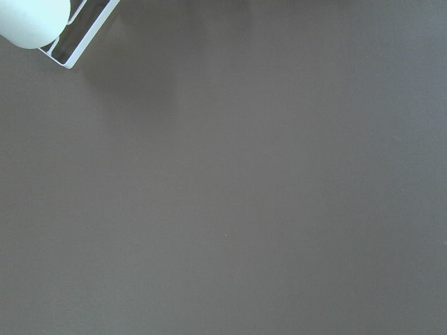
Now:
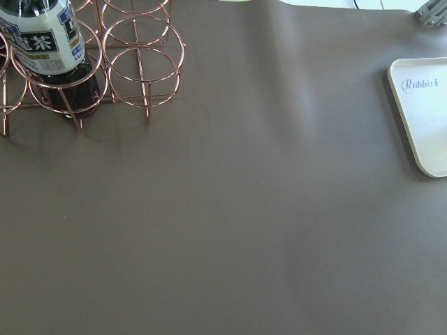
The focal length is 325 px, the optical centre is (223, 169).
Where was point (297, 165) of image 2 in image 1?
out of view
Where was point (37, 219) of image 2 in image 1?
[339, 57]
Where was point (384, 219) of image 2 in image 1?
out of view
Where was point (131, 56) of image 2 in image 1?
out of view
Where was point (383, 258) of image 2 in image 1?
out of view
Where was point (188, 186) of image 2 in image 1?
out of view
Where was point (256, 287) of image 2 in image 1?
out of view
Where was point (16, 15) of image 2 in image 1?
out of view
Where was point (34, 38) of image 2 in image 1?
out of view
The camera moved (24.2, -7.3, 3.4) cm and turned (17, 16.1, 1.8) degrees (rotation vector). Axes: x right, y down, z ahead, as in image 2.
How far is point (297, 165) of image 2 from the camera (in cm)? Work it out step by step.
Same point in image 1: out of view, so can't triangulate
Estimated depth ≈ 49.0 cm
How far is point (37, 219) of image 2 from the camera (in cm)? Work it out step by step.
Same point in image 1: (339, 57)
Lens distortion: small
Without the rotation = (339, 57) rotated by (-17, -16.1, -1.8) degrees = (237, 159)
Shift in x = 237 − 37 = 200 px
Pixels from centre = 237 − 223 = 14 px
Depth = (focal length × move right − pixels from centre × move ahead) ÷ shift = (325 × 24.2 − 14 × 3.4) ÷ 200 = (7865 − 47.6) ÷ 200 = 7817.4 ÷ 200 = 39.1 cm
